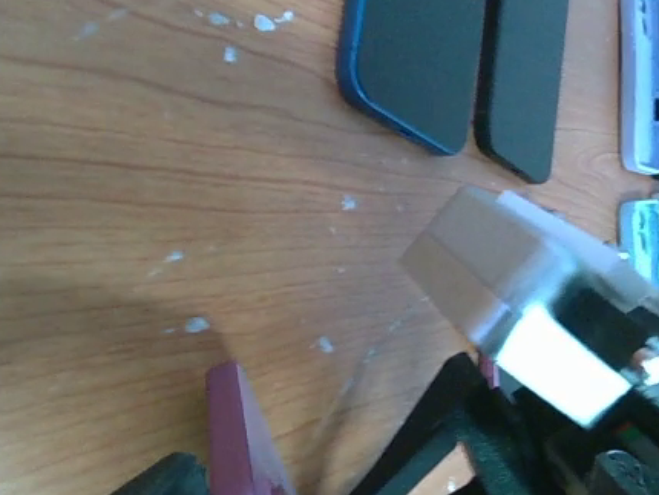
I want to know how far the surface at x=347, y=132 is from the camera. I need it in inches. Roughly is fine. Write numbers in words.
Eight inches
is the surface at x=328, y=249 more distant from the lens than the surface at x=497, y=210
Yep
Depth estimate for the surface at x=290, y=363, please. I need it in inches. Roughly is fine. Write numbers in words.
Seven inches
Distance of the surface at x=135, y=3 from camera < 3.2 inches?
Nope
dist the surface at x=135, y=3 to the surface at x=328, y=249 in inches? Roughly is fine. Write numbers in words.
Three inches
How far back from the lens is the surface at x=613, y=486 in inches? Roughly is fine. Write numbers in words.
Three inches
Estimate the distance between the camera and the surface at x=333, y=32. I need it in inches. Roughly is fine. Write numbers in words.
Eight inches
In three-dimensional space, how far apart are the surface at x=290, y=363 and the surface at x=497, y=210 in inches? Roughly is fine. Write numbers in words.
Three inches
